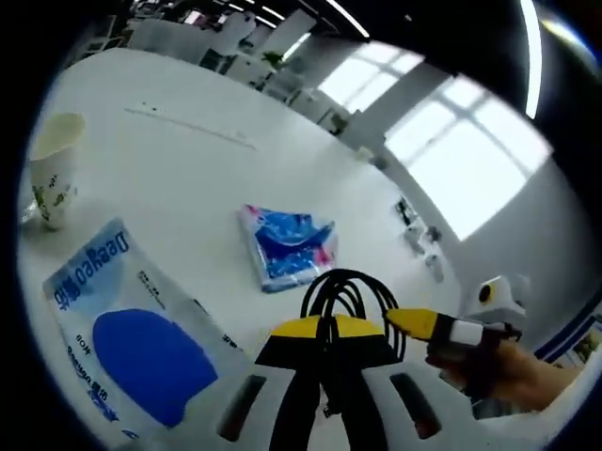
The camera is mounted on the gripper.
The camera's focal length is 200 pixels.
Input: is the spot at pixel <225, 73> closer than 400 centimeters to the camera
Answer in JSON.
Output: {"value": true}
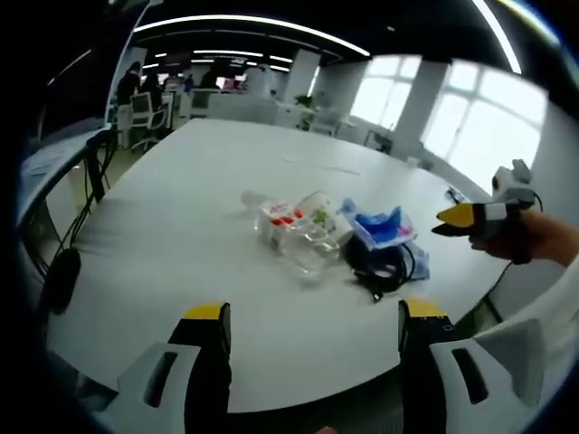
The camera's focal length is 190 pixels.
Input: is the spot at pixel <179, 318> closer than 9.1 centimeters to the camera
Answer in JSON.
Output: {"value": false}
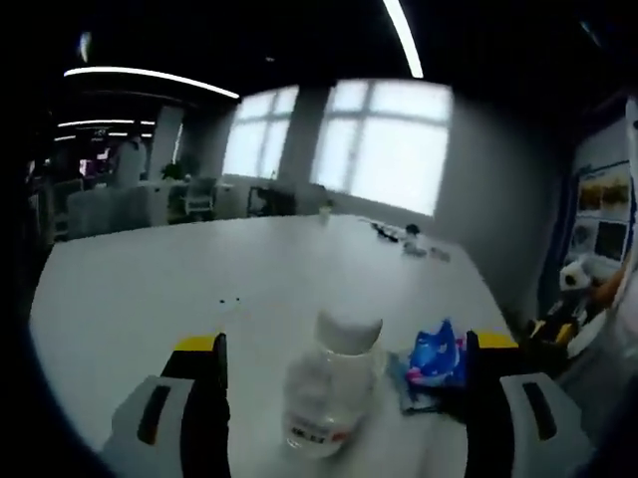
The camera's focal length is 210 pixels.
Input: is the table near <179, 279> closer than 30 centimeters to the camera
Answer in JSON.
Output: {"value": false}
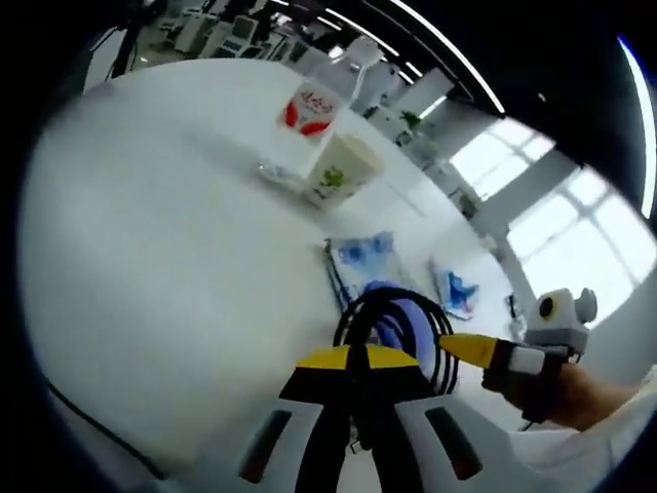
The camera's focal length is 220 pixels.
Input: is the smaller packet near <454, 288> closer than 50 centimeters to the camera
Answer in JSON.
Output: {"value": true}
